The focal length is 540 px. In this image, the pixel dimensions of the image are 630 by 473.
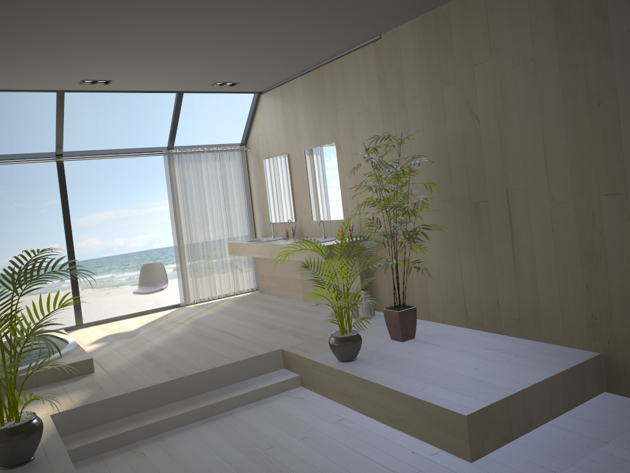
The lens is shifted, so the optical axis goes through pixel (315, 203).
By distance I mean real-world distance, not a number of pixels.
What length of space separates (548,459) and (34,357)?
4.68 m

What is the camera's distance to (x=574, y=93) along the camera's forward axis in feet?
12.1

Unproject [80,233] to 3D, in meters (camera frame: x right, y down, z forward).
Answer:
(-6.95, 0.87, 16.17)

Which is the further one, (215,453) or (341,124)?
(341,124)

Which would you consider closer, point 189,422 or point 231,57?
point 189,422

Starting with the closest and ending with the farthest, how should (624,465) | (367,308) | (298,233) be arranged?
(624,465), (367,308), (298,233)

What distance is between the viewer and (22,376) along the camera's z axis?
14.3 feet

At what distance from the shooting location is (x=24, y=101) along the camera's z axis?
15.6m

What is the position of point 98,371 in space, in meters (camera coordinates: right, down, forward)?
(-1.85, 1.44, 4.66)

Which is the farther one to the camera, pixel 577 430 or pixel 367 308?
pixel 367 308

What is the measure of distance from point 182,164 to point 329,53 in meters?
2.71

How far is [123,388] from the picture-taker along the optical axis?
412 centimetres

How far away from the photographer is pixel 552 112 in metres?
3.84

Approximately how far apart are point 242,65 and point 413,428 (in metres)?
4.02

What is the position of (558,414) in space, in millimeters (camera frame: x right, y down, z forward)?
(1533, 1328, 3431)

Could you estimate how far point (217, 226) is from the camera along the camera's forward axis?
7.52m

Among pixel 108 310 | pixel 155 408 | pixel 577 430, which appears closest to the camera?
pixel 577 430

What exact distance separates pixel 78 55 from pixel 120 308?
13.1 m

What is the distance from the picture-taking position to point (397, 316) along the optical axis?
4489 mm

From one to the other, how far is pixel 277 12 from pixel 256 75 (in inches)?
82.9

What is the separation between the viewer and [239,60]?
5617 mm

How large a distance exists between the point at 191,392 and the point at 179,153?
3.78 m

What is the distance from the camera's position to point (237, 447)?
11.5ft
